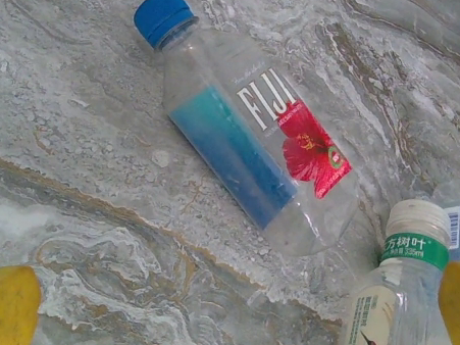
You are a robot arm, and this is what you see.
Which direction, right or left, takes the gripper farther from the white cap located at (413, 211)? Left
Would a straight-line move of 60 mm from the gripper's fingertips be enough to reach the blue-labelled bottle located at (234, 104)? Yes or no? No
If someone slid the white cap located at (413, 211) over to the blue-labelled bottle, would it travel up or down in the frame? Up
